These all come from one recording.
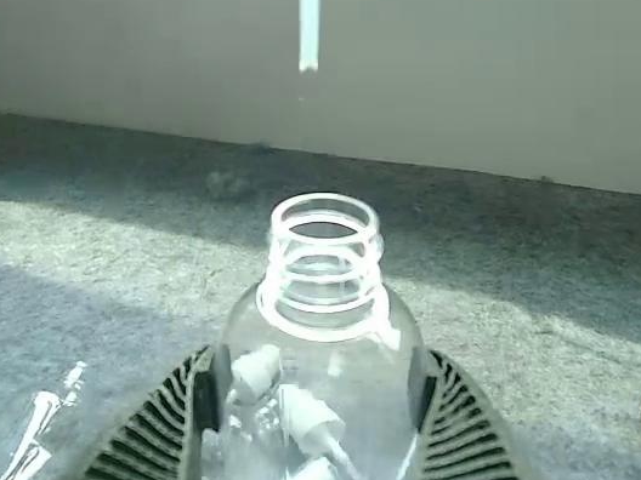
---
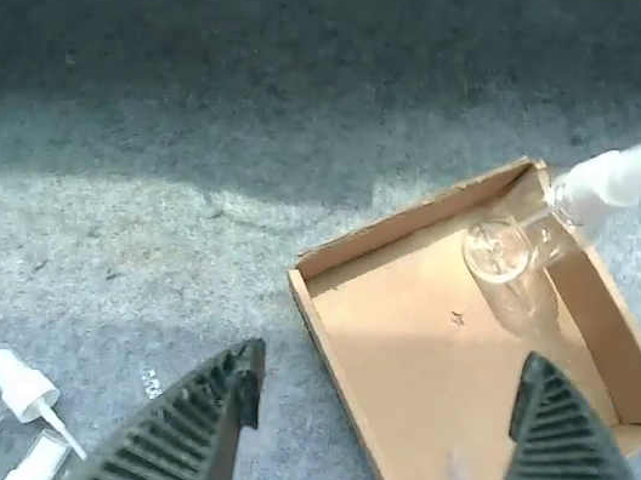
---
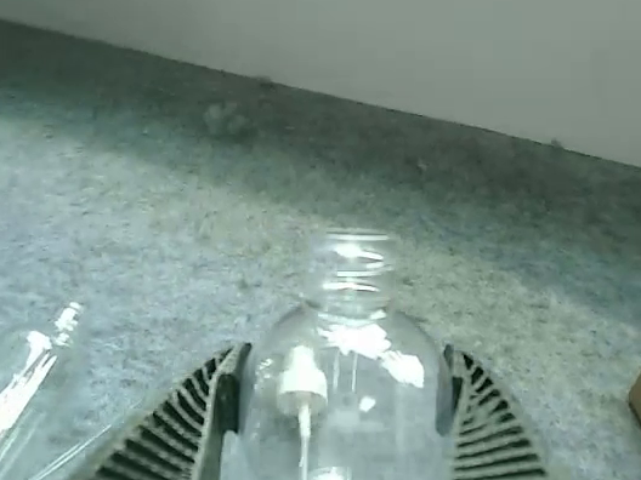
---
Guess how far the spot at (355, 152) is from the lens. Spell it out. forty-one centimetres
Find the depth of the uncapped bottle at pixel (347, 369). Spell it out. eleven centimetres
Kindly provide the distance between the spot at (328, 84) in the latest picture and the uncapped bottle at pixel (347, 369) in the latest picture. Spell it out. forty centimetres
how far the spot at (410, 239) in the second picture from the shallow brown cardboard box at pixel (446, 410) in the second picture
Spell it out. ten centimetres
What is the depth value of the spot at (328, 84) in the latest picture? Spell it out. forty-seven centimetres
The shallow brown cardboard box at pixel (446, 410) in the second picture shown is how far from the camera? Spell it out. thirty-one centimetres
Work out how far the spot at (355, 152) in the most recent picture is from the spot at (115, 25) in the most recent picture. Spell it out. twenty-eight centimetres
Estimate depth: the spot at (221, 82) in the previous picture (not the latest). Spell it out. thirty-five centimetres
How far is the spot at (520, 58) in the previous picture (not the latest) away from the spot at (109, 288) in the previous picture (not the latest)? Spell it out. thirty centimetres
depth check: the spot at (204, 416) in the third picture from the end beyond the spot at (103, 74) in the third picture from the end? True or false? false
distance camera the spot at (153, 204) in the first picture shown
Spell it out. forty-four centimetres
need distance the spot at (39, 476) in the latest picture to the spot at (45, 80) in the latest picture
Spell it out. thirty-seven centimetres
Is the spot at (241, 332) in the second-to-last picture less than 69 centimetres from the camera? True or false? true
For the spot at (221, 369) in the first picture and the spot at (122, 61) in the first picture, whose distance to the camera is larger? the spot at (122, 61) in the first picture
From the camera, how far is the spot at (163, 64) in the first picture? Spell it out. fifty-one centimetres
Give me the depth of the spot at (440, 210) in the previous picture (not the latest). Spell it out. thirty-two centimetres
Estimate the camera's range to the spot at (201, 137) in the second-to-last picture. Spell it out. thirty-four centimetres
